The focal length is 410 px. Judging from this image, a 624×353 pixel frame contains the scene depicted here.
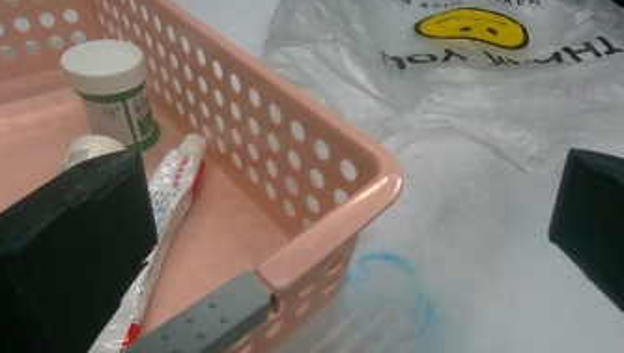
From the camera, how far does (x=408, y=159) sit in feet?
0.877

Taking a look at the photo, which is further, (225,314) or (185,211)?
(185,211)

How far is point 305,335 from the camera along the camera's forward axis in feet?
0.574

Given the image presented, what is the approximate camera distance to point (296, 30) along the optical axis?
1.265 feet

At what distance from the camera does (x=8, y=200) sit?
0.217 metres

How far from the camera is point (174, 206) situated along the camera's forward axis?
0.663 feet

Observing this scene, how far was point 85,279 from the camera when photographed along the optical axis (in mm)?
66

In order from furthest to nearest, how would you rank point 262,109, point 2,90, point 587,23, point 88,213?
point 587,23 > point 2,90 > point 262,109 > point 88,213

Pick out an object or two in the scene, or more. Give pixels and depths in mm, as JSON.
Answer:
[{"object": "jar", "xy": [111, 92], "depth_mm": 221}]

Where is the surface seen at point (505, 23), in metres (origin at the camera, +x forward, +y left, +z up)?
(0.431, -0.210, 0.166)

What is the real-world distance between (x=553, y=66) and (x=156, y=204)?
1.232ft

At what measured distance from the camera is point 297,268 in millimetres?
107

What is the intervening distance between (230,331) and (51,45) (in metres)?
0.290

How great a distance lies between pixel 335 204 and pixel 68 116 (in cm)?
20.3

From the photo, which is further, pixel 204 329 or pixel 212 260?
pixel 212 260

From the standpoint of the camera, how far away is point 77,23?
297 millimetres

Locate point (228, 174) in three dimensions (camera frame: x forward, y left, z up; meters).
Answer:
(0.238, 0.048, 0.001)

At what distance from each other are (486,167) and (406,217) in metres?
0.081
